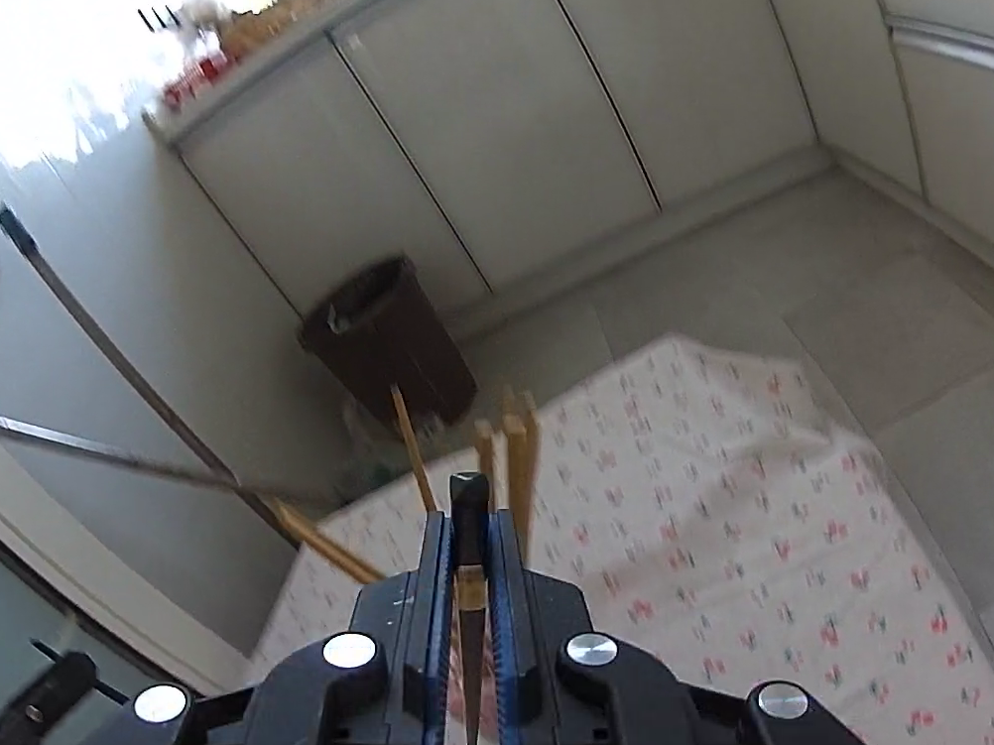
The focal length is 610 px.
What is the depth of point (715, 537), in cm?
41.1
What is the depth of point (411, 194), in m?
1.17
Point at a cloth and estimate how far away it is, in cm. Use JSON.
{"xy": [726, 531], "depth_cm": 41.2}
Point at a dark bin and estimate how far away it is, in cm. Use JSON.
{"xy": [379, 333], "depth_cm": 102.7}
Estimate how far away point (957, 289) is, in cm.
72.6
